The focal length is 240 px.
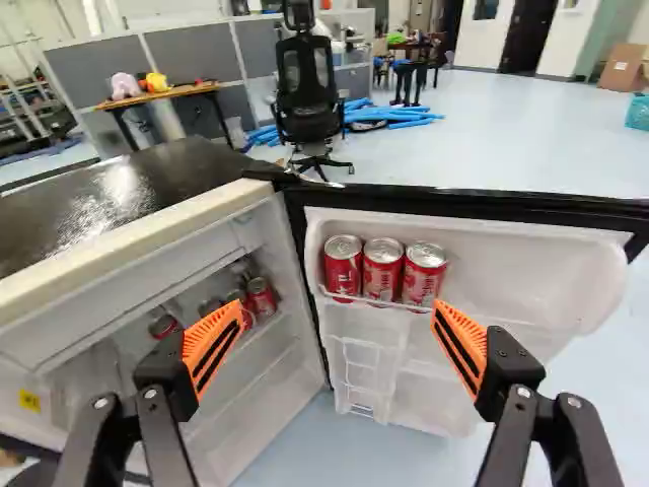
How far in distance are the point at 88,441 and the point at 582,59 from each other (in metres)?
6.996

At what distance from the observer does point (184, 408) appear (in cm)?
11.6

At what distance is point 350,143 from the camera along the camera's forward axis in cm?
275.5

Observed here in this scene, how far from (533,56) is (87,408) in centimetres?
743.8

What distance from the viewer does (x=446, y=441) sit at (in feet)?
2.389

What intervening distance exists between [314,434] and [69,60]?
3.370 meters

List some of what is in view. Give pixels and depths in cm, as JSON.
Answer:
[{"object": "fridge door", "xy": [517, 258], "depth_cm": 31.1}, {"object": "black chair", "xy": [307, 92], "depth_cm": 164.9}]

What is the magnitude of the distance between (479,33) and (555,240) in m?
7.650

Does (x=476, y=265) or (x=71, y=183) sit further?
(x=71, y=183)

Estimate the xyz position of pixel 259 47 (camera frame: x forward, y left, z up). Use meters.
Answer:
(2.520, 0.795, 2.165)

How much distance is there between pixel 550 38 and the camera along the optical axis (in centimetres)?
434.4

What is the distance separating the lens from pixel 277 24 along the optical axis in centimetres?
199.3

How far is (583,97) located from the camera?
360.0 cm

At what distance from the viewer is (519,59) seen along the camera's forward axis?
4962mm

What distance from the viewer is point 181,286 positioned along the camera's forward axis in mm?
420

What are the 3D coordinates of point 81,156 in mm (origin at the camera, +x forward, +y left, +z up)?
(3236, 3475, 1321)

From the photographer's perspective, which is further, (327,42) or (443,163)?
(443,163)

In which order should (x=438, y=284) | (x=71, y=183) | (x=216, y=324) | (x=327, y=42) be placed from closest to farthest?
(x=216, y=324) → (x=438, y=284) → (x=71, y=183) → (x=327, y=42)
